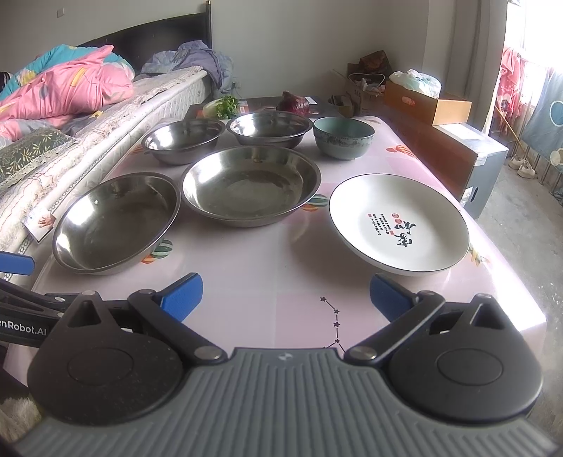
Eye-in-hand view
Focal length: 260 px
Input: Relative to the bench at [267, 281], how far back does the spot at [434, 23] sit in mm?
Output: 780 mm
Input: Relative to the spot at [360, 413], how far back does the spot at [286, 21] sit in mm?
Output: 1495 mm
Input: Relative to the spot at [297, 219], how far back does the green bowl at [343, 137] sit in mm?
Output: 78 mm
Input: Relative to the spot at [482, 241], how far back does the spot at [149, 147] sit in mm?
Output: 138 mm
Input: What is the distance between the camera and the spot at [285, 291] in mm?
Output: 252 mm
